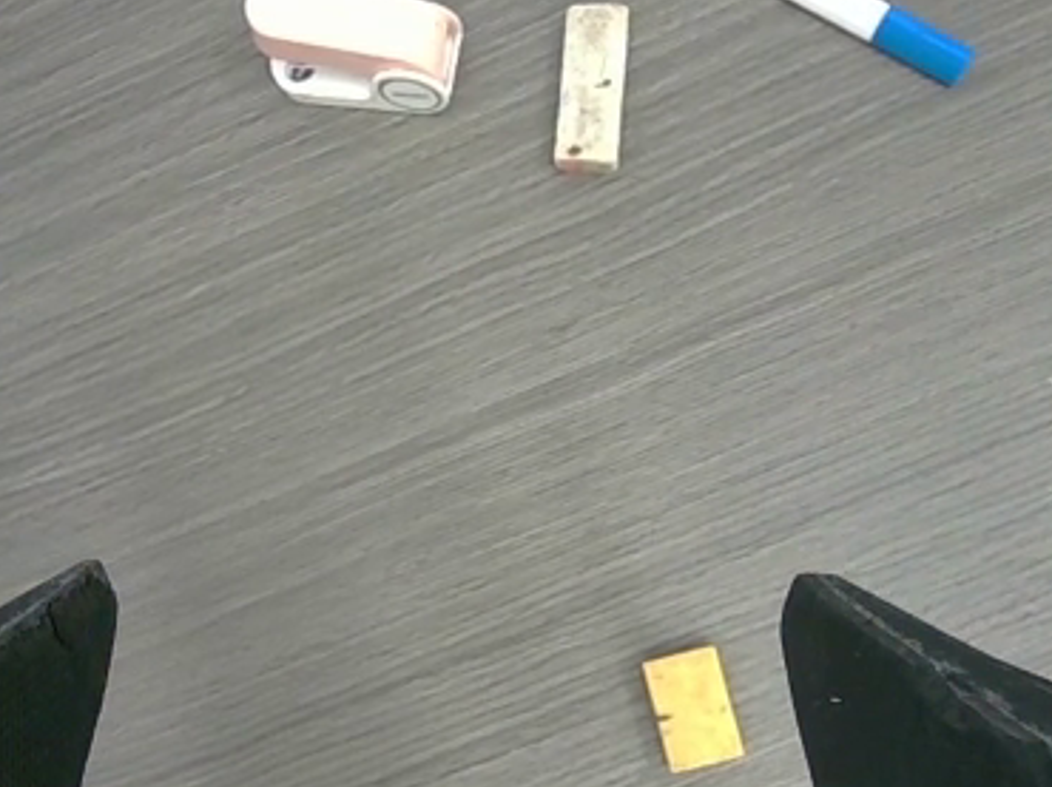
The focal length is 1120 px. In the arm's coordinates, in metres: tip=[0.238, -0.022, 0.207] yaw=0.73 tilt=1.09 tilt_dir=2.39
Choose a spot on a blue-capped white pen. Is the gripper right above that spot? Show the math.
Blue-capped white pen: pixel (914, 44)
Going straight down, the gripper lands at: (580, 639)
Gap right in the image ~ 0.110 m
Gap up in the image ~ 0.180 m
Image right, in the arm's axes = (cos(yaw), sin(yaw)) = (cos(0.73), sin(0.73)) = (0.745, 0.667)
Image up, in the arm's axes = (-sin(yaw), cos(yaw)) = (-0.667, 0.745)
Move = gap right * image right + gap up * image up = 0.110 * (0.745, 0.667) + 0.180 * (-0.667, 0.745) = (-0.038, 0.207) m
Target = tip + move = (0.238, -0.022) + (-0.038, 0.207) = (0.200, 0.185) m
Length of the move = sqrt((-0.038)**2 + 0.207**2) = 0.210 m
Lined up (within 0.02 m)? 0.210 >= 0.02, so no
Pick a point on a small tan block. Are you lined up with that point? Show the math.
Small tan block: pixel (686, 683)
Going straight down, the gripper lands at: (580, 639)
Gap right in the image ~ 0.031 m
Gap up in the image ~ -0.013 m
Image right, in the arm's axes = (cos(yaw), sin(yaw)) = (cos(0.73), sin(0.73)) = (0.745, 0.667)
Image up, in the arm's axes = (-sin(yaw), cos(yaw)) = (-0.667, 0.745)
Move = gap right * image right + gap up * image up = 0.031 * (0.745, 0.667) + (-0.013) * (-0.667, 0.745) = (0.032, 0.011) m
Target = tip + move = (0.238, -0.022) + (0.032, 0.011) = (0.270, -0.011) m
Length of the move = sqrt(0.032**2 + 0.011**2) = 0.034 m
Lined up (within 0.02 m)? 0.034 >= 0.02, so no
